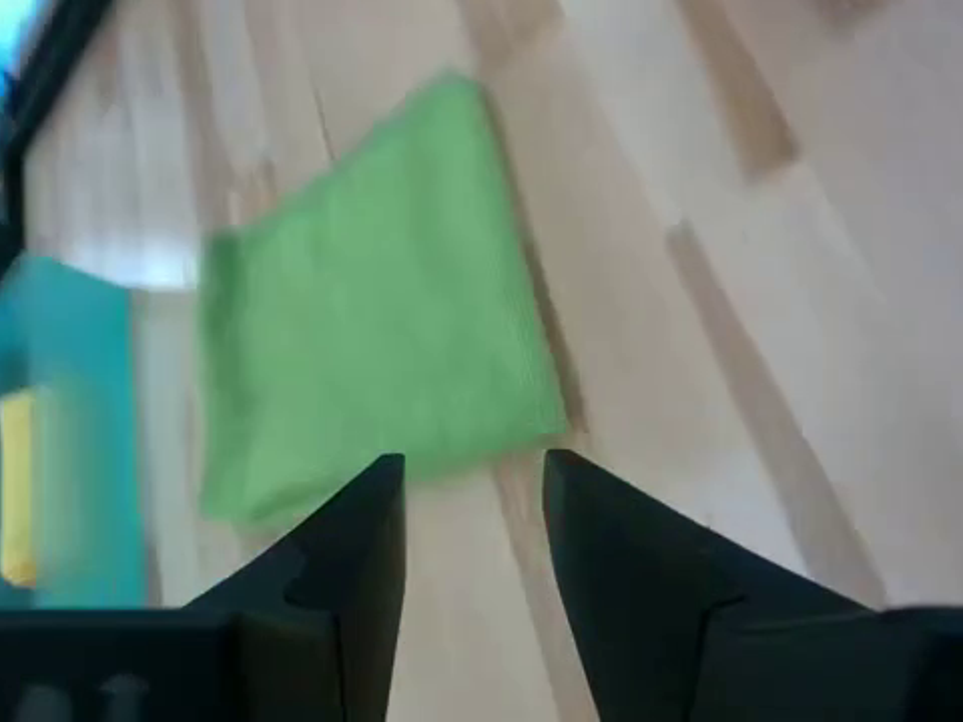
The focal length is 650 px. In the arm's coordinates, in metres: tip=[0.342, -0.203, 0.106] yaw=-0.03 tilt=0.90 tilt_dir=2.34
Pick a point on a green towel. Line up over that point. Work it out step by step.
Green towel: at (376, 353)
Spot straight below the gripper: (698, 496)
Gap right in the picture ≈ -0.127 m
Gap up in the picture ≈ 0.063 m
Picture right, in the arm's axes = (cos(yaw), sin(yaw)) = (cos(-0.03), sin(-0.03)) = (1.000, -0.030)
Picture up, in the arm's axes = (-sin(yaw), cos(yaw)) = (0.030, 1.000)
Move = gap right · picture right + gap up · picture up = -0.127 · (1.000, -0.030) + 0.063 · (0.030, 1.000) = (-0.125, 0.067) m
Goal = tip + move = (0.342, -0.203) + (-0.125, 0.067) = (0.217, -0.136) m
Length of the move = √((-0.125)² + 0.067²) = 0.142 m
Already lined up (within 0.02 m)? 0.142 ≥ 0.02, so no
